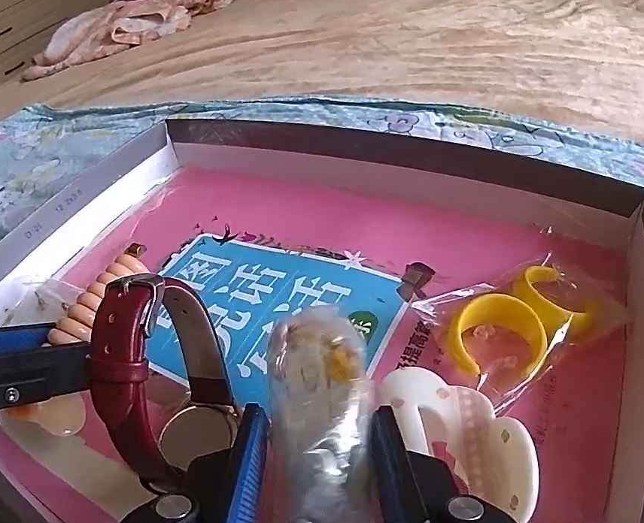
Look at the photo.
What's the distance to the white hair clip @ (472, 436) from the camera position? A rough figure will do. Its depth is about 11 cm.
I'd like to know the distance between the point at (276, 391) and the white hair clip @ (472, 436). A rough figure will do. Looks like 5 cm.
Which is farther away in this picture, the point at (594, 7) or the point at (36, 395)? I think the point at (594, 7).
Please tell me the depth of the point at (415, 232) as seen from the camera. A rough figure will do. Somewhere near 22 cm.
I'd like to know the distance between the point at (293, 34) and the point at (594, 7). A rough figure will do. They're about 60 cm apart.
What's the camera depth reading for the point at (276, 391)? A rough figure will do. Its depth is about 11 cm.
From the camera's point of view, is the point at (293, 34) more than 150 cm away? Nope.
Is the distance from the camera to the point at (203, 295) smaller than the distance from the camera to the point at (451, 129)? Yep.
